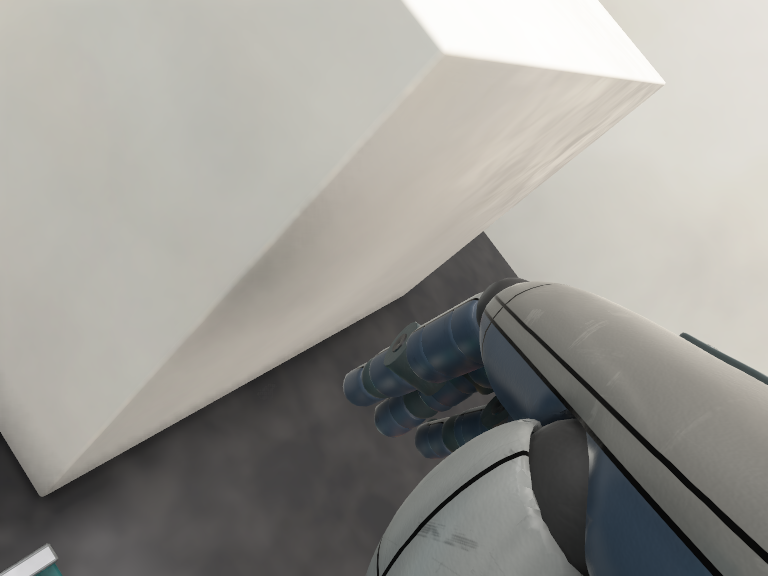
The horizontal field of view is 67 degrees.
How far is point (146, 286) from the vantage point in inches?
8.54

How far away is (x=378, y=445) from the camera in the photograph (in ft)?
1.63

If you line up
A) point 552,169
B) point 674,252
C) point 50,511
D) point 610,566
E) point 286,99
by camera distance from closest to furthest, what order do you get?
point 610,566, point 286,99, point 50,511, point 552,169, point 674,252

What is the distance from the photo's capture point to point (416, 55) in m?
0.14

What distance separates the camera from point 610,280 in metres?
1.34

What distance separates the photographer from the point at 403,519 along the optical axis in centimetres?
8.8

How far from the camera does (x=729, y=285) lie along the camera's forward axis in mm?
1215

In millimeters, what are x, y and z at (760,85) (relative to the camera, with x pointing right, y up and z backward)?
(707, 380, -1099)

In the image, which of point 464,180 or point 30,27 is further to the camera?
point 464,180

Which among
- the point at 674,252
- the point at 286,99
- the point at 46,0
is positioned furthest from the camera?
the point at 674,252

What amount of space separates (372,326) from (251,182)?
0.41 metres

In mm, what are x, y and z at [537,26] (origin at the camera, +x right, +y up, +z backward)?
(59, 100, -224)

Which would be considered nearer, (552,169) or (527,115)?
(527,115)

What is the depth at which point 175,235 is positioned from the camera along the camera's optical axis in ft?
0.66

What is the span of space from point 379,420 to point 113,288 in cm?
11.6

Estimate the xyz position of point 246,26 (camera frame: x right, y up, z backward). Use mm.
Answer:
(-38, 72, -162)

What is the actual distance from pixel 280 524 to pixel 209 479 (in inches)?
2.31

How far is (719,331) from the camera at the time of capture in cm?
124.8

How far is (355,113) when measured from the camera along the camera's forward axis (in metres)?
0.15

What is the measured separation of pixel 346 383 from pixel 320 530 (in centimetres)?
26.1

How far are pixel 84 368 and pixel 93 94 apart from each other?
11.9 centimetres

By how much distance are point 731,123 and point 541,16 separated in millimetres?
1103

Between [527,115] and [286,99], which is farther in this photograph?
[527,115]
